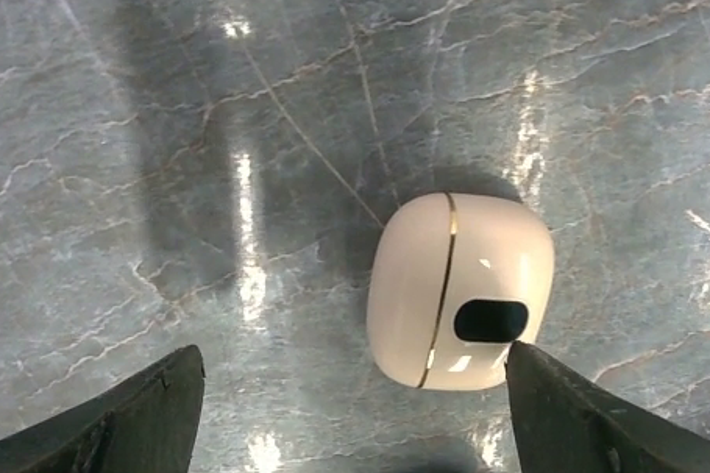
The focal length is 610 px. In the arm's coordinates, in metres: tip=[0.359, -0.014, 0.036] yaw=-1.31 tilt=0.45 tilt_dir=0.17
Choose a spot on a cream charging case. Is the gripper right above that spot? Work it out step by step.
Cream charging case: pixel (462, 278)
Going straight down, the gripper lands at: (352, 307)
Error right in the image ≈ 0.026 m
Error up in the image ≈ 0.019 m
Image right, in the arm's axes = (cos(yaw), sin(yaw)) = (cos(-1.31), sin(-1.31)) = (0.258, -0.966)
Image up, in the arm's axes = (-sin(yaw), cos(yaw)) = (0.966, 0.258)
Move = error right × image right + error up × image up = 0.026 × (0.258, -0.966) + 0.019 × (0.966, 0.258) = (0.025, -0.020) m
New position = tip + move = (0.359, -0.014) + (0.025, -0.020) = (0.384, -0.034) m
Length of the move = √(0.025² + (-0.020)²) = 0.032 m
Lined up (within 0.02 m)? 0.032 ≥ 0.02, so no
